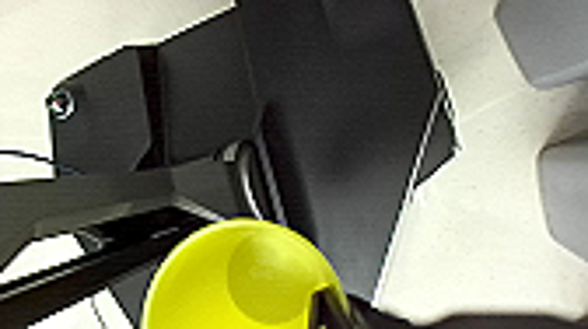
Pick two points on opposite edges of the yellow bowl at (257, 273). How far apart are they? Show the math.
True size ≈ 8.6 cm
Edge pixels: (155, 273), (334, 273)
Size in pixels = 334 - 155 = 179 px
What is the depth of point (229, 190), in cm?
33.3
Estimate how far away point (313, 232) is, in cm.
40.6
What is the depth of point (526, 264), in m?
0.638
